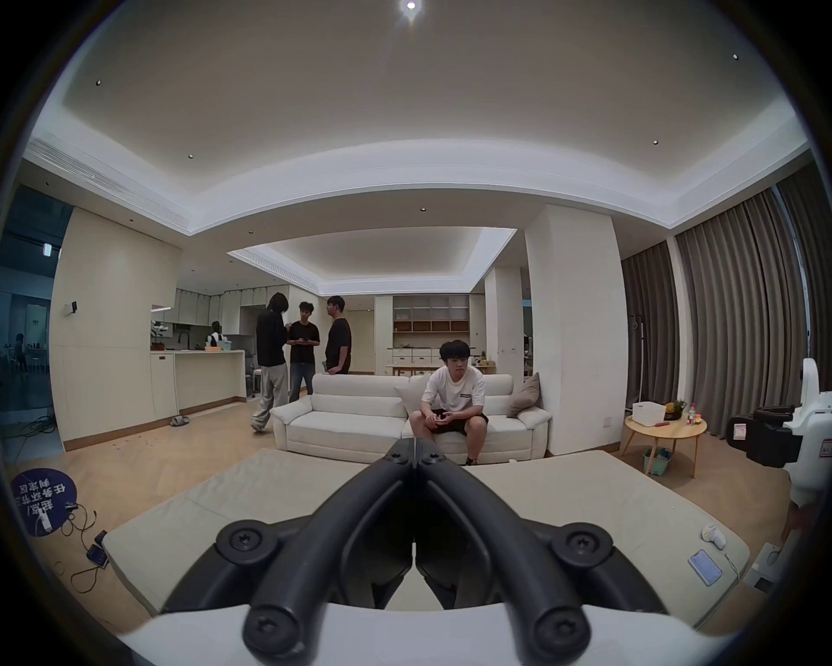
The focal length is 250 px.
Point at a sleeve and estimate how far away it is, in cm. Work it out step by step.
Position in the image: (478, 394)
Edges: (477, 405), (479, 372)
Apparent span = sqrt((479 - 477)^2 + (405 - 372)^2) = 33 px
Physical span: about 26.4 cm
Distance from the camera = focal length * physical span / apparent span = 250 * 26.4 / 33 = 200.0 cm
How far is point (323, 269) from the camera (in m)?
5.080
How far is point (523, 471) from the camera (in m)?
1.018
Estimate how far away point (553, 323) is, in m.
1.963
